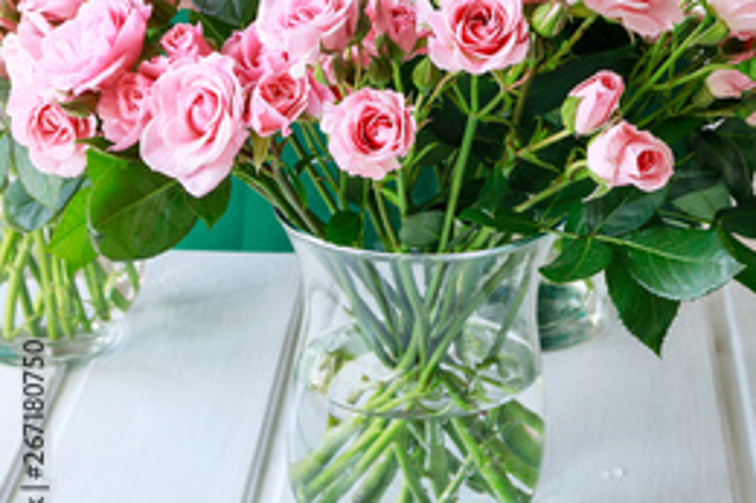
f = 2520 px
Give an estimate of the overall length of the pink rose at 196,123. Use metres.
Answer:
about 0.06 m
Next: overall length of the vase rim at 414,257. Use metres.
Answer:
about 0.14 m
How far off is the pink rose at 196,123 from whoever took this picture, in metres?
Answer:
about 1.22 m
